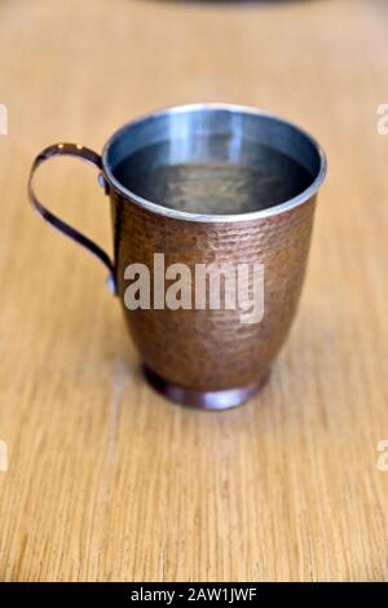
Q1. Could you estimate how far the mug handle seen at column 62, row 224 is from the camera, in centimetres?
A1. The camera is 46.7 cm from the mug handle seen at column 62, row 224.

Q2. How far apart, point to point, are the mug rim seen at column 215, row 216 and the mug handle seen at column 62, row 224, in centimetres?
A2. Approximately 7.5 cm.

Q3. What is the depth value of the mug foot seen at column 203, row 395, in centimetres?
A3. Roughly 48.5 cm from the viewpoint.

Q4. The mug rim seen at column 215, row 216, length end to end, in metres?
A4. 0.081 m.

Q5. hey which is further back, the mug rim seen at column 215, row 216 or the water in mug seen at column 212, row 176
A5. Farther: the water in mug

